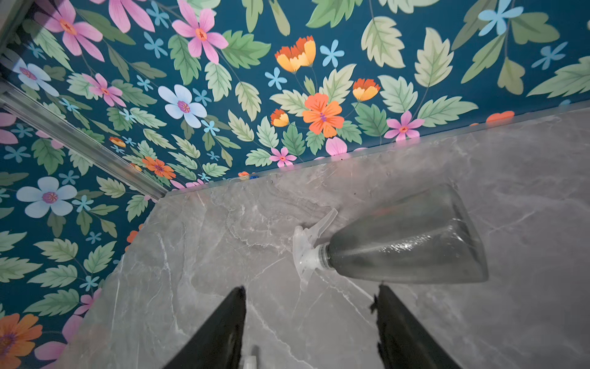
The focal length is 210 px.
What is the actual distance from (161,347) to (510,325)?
0.445 m

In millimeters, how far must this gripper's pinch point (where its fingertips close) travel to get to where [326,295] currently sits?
186

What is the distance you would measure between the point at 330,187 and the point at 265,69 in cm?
20.3

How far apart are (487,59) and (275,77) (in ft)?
0.890

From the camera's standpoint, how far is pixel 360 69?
281mm

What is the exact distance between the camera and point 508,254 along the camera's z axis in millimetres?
207

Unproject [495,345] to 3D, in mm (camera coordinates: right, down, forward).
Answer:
(163, 133, 177)

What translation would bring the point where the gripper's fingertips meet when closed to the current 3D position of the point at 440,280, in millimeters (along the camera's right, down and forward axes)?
(134, 42, 109)

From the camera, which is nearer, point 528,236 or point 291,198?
point 528,236

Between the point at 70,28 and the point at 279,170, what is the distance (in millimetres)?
380

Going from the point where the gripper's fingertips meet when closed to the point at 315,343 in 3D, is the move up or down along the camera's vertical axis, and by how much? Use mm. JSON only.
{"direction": "down", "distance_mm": 123}

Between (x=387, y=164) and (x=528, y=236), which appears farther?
(x=387, y=164)

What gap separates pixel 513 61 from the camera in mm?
246

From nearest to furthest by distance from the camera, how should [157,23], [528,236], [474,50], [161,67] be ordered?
[528,236]
[474,50]
[157,23]
[161,67]

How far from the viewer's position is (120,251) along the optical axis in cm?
57.4

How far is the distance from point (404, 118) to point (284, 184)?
0.239 meters

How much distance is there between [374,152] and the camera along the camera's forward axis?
365 mm

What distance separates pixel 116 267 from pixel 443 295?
75.2 centimetres

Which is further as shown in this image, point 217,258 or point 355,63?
point 217,258

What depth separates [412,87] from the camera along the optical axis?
0.288m

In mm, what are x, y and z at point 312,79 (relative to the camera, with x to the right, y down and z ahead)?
(13, -138, 304)

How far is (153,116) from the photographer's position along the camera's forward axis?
16.37 inches

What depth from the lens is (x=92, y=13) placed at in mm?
285

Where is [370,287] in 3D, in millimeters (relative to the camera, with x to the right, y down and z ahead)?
(77, 118, 243)

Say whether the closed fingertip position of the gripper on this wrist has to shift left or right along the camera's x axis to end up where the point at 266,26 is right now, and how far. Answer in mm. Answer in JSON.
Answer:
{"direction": "left", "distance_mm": 49}

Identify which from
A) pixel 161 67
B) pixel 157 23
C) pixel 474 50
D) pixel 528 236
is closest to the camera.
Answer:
pixel 528 236

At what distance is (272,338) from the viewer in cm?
25.8
